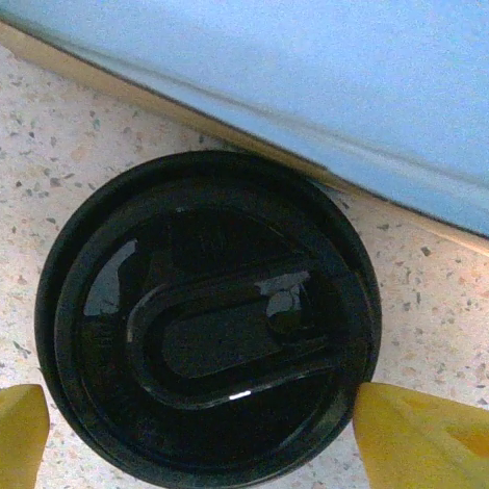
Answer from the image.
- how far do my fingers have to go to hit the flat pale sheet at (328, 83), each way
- Head 1.0 inches right, 2.6 inches up and 0.9 inches forward.
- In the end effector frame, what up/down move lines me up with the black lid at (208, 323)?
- 0.7 inches up in the wrist view.
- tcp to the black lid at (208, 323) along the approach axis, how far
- 0.3 inches.
